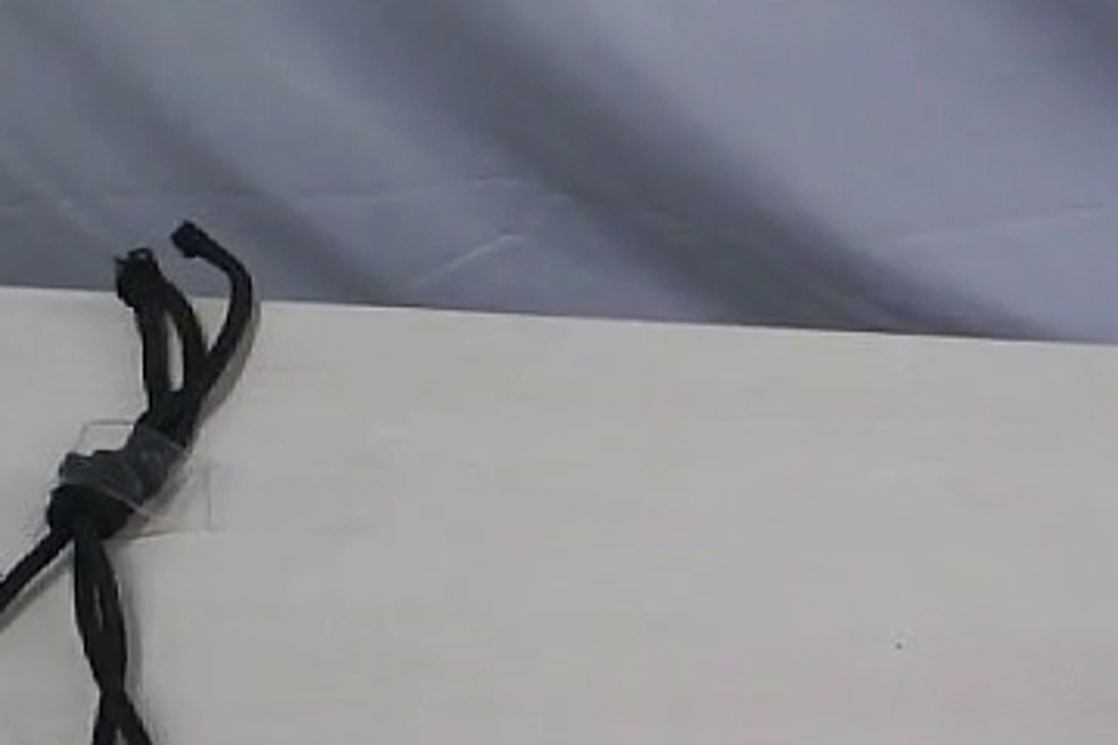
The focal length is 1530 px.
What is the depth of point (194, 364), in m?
0.571
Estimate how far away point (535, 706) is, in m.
0.471
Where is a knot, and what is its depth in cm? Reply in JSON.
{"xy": [113, 485], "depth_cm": 51.3}
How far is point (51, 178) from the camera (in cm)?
98.3
